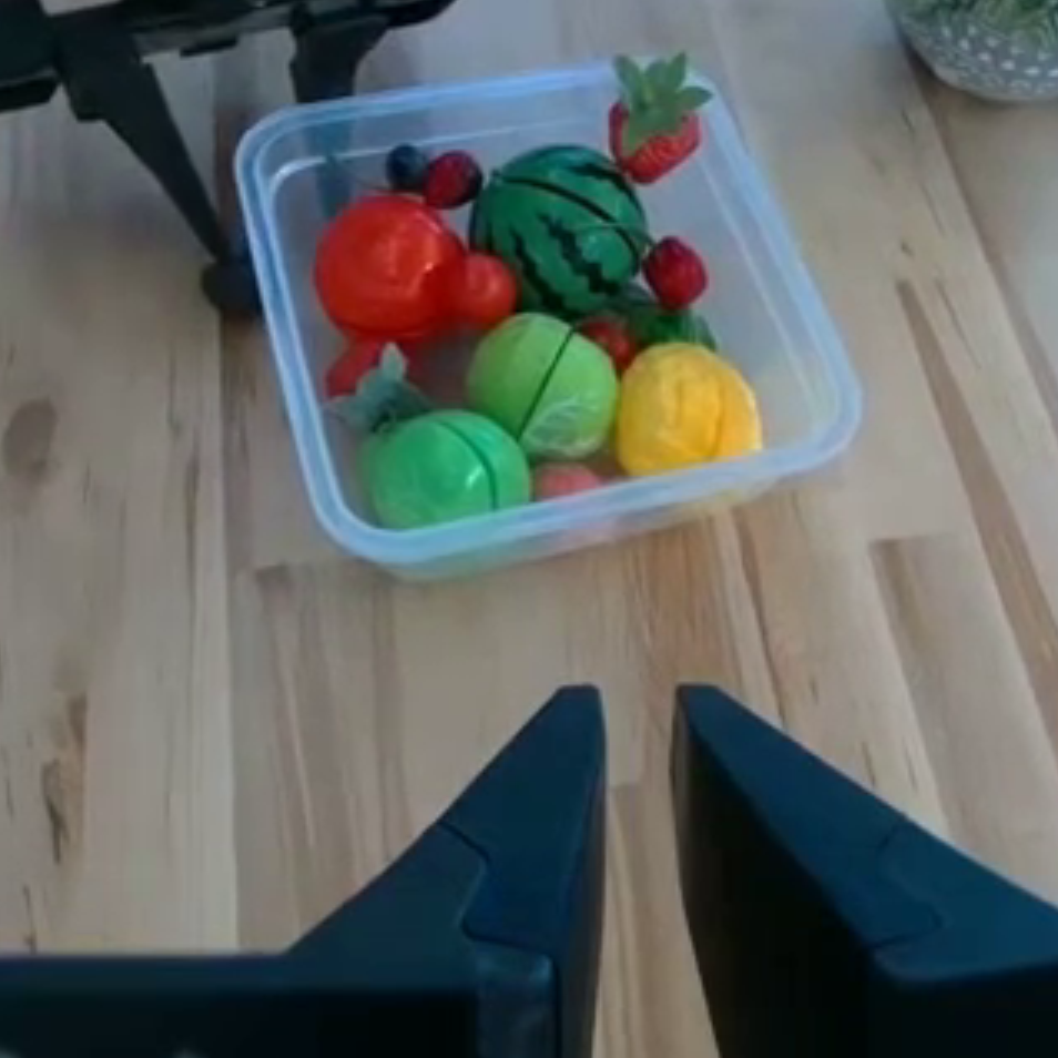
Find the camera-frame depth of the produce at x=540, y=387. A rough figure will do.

~37cm.

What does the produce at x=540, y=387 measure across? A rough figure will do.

~5cm.

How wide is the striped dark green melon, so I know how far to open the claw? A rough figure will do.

~5cm.

